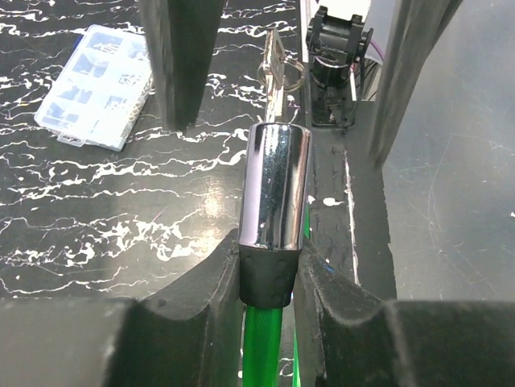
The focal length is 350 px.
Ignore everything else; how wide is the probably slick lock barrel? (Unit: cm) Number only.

2.0

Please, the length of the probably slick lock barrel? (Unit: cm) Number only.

5.7

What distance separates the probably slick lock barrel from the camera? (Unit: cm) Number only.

10.5

